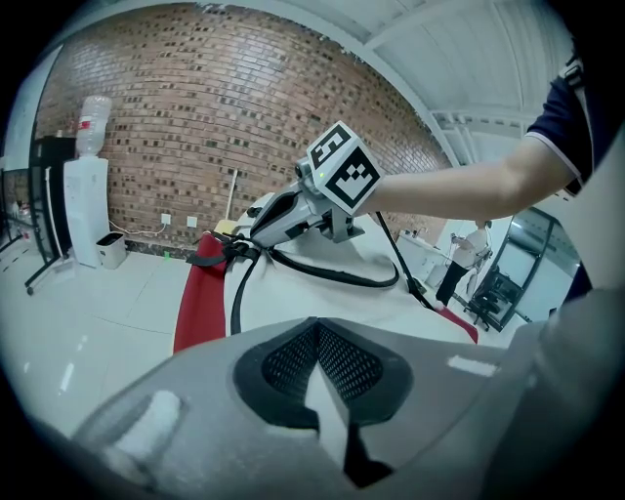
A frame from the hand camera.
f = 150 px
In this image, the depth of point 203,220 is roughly 1.1 m.
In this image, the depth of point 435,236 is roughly 2.7 m.
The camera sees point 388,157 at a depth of 1.4 m.
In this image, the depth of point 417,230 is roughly 2.3 m.
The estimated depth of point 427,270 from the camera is 2.0 m.
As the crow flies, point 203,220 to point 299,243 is 1.2 m.
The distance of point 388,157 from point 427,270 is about 1.8 m.
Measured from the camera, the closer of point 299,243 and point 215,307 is point 215,307.
